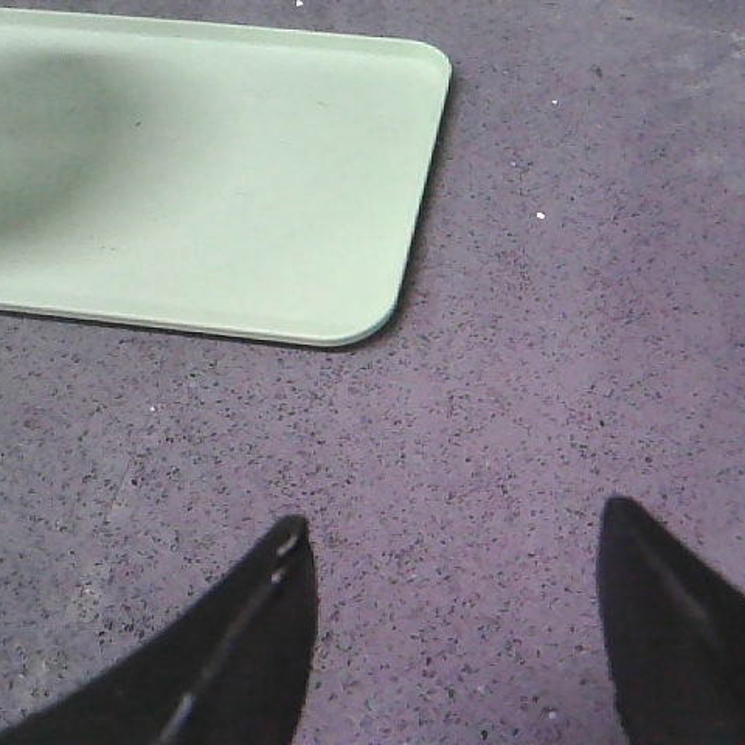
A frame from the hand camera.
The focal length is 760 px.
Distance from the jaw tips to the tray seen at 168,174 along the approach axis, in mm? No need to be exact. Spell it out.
Three hundred seventy-seven millimetres.

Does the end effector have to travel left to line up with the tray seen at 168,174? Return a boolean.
True

